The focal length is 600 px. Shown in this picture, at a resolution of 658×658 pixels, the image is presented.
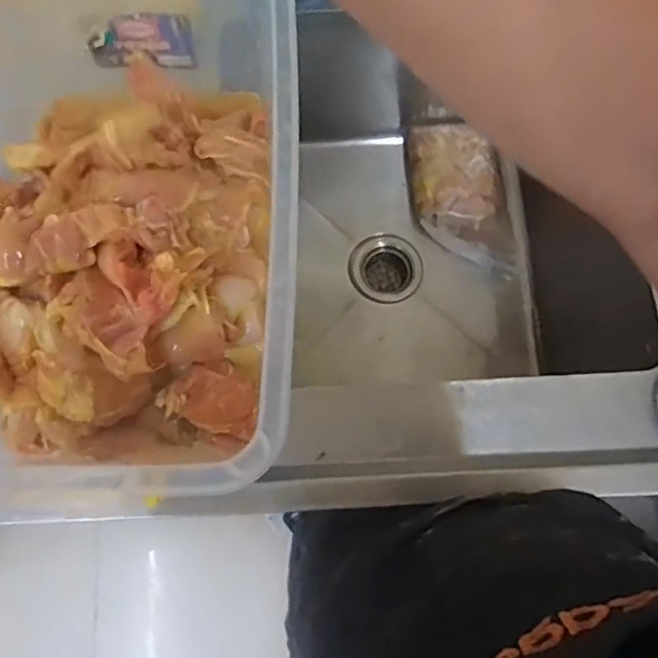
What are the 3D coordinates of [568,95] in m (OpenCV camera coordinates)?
(0.086, -0.084, 0.219)

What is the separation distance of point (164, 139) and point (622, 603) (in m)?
0.47

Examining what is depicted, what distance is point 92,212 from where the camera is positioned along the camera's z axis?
462 millimetres

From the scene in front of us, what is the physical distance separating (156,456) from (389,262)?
596mm

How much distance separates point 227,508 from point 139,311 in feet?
0.68

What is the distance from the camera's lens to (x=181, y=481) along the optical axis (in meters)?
0.37

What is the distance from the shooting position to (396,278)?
101.1cm

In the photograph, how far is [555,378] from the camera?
0.62 metres

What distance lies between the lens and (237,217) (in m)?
0.55

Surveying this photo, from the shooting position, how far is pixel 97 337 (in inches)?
17.88

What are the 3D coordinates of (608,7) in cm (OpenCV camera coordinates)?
(9.3, -10.8, 20.4)

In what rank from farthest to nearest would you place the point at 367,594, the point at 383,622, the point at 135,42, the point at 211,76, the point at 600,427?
the point at 211,76, the point at 600,427, the point at 135,42, the point at 367,594, the point at 383,622

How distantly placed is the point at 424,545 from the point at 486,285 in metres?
0.56

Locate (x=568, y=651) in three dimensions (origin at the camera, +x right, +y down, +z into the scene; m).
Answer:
(0.099, 0.134, 0.262)

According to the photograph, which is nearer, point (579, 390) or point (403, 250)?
point (579, 390)

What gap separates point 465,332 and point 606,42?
76.7 centimetres

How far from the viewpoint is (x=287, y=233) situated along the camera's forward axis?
0.41 metres

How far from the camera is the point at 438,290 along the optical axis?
96.5 centimetres

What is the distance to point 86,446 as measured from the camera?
0.50 metres

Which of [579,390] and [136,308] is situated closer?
[136,308]

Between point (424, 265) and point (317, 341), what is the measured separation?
8.28 inches

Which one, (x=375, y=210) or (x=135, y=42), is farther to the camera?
(x=375, y=210)

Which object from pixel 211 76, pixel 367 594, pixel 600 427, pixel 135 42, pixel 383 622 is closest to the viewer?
pixel 383 622
